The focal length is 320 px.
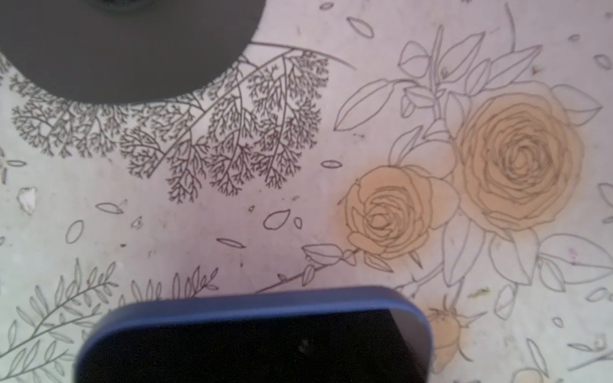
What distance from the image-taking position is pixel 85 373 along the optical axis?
0.187 feet

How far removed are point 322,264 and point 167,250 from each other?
47mm

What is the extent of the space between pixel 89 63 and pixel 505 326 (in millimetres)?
144

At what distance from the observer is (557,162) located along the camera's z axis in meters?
0.11

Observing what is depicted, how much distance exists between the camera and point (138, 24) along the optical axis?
0.284ft

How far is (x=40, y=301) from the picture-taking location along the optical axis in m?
0.08

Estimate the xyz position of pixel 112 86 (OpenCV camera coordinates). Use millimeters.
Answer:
(-55, -28, 86)

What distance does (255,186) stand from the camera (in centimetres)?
9.3

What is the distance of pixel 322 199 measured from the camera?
97 mm

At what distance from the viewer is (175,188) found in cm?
9.0

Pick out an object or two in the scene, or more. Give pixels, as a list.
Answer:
- blue-cased phone (254, 378)

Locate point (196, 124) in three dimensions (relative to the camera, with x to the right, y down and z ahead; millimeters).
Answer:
(-32, -18, 91)

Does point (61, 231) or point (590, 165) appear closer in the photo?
point (61, 231)

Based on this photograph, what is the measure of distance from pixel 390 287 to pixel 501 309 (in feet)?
0.12

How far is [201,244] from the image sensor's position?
9.1 cm

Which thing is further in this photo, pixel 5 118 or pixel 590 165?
pixel 590 165

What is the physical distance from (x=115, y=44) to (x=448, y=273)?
0.12 metres
